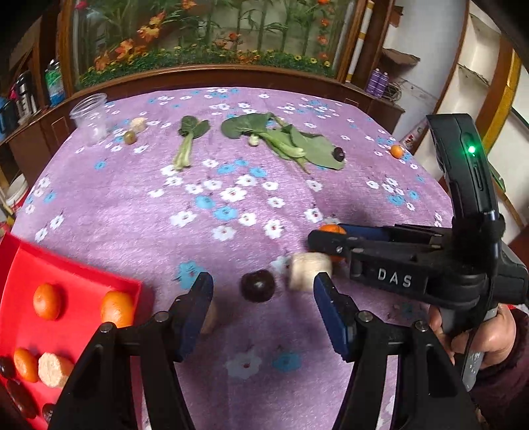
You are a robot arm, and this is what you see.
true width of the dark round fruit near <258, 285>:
0.03m.
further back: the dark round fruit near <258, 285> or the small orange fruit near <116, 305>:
The dark round fruit.
